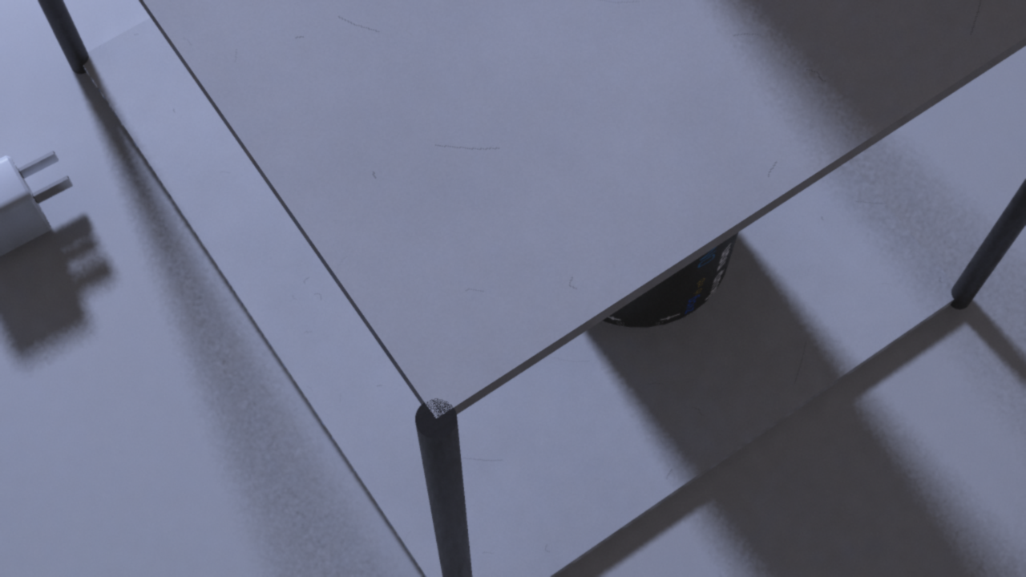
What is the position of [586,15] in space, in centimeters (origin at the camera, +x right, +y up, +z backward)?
(1.7, 6.4, -37.2)

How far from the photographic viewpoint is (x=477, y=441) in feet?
1.931

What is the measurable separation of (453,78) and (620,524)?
25.7 centimetres

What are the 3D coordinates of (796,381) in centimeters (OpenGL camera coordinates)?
(10.7, -3.5, -59.8)

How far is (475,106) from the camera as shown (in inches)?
14.25

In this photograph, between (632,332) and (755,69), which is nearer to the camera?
(755,69)

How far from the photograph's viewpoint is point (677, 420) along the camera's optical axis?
59.2cm

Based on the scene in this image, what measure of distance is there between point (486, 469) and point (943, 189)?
219 mm

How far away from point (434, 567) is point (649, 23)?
0.265 m

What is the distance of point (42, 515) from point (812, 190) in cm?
32.1

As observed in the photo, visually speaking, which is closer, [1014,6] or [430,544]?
[1014,6]

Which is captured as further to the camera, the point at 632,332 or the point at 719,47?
the point at 632,332

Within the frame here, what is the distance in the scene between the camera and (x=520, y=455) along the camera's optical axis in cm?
58.7

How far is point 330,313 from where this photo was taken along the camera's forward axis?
0.608 meters

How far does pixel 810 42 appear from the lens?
36.9 cm

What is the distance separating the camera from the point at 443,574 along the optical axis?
460 millimetres

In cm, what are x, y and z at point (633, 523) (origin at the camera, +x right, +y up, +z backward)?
(4.5, -8.7, -58.3)

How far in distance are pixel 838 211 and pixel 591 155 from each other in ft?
0.954

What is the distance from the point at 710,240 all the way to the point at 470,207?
0.177ft

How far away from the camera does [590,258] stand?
34.7cm

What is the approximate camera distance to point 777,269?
0.616m
